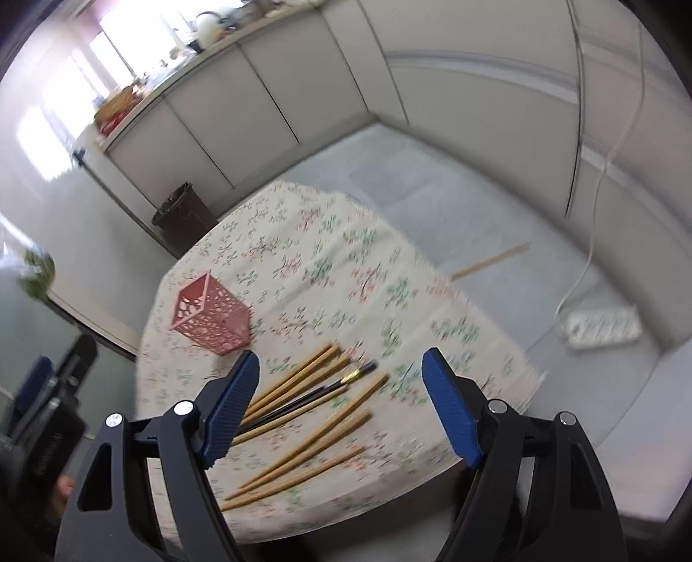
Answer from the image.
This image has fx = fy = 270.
What distance is the spot at (283, 78) from the camera at? Answer: 966 mm
The spot at (341, 503) and the spot at (286, 364): which is further from the camera? Answer: the spot at (286, 364)
Which sits further from the lens, the spot at (443, 336) or the spot at (369, 142)? Answer: the spot at (369, 142)
Between the spot at (443, 336) and the spot at (369, 142), what's the distance? Answer: 1196 mm
i need the depth for the spot at (225, 405) Answer: 76 mm
how far is the spot at (286, 364) from the spot at (341, 503) in real life Answer: 195 mm
Please tell me the depth of the spot at (310, 142) as seen from the camera. Answer: 1276 mm
